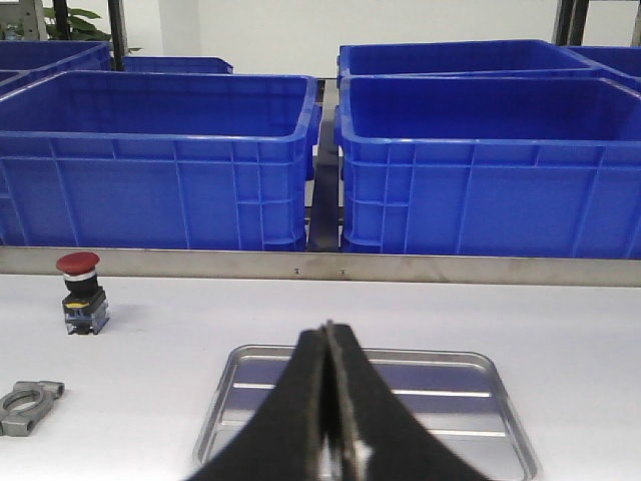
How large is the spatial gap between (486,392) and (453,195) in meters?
0.23

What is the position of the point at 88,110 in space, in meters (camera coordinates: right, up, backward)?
(-0.387, 0.199, -0.840)

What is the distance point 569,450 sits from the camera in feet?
1.18

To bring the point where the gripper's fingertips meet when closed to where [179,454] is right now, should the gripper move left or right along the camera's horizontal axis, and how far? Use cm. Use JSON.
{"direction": "left", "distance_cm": 10.1}

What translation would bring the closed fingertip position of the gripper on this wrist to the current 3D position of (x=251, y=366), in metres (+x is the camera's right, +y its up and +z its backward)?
(-0.062, -0.091, -0.328)

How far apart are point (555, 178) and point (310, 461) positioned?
1.827 feet

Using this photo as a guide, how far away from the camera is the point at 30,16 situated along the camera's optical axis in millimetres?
1579

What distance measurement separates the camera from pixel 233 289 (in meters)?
0.58

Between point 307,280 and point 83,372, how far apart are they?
10.52 inches

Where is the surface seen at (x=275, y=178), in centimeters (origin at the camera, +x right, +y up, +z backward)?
(-4.8, 5.7, -56.3)

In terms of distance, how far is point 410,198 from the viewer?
568mm

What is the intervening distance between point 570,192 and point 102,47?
3.148 ft

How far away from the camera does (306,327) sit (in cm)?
51.0

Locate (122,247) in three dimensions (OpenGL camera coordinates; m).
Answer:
(-0.243, -0.022, -0.618)

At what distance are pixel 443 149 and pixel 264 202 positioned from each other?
21.0cm

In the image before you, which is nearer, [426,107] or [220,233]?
[220,233]

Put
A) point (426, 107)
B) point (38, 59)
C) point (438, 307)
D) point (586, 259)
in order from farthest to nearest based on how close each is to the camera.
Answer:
point (38, 59)
point (426, 107)
point (586, 259)
point (438, 307)

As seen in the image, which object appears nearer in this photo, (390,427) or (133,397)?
(390,427)

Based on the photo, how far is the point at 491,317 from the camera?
1.738 feet

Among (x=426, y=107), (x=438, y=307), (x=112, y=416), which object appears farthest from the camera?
(x=426, y=107)

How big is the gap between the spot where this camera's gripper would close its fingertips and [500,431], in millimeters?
312

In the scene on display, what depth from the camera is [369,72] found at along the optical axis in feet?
3.57

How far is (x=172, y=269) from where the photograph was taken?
0.61 metres

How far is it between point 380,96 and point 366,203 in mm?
307

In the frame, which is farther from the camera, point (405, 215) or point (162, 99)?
point (162, 99)

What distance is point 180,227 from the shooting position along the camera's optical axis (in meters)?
0.60

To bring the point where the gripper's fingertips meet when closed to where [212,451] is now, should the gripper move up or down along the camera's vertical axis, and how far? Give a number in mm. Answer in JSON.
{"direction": "down", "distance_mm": 126}
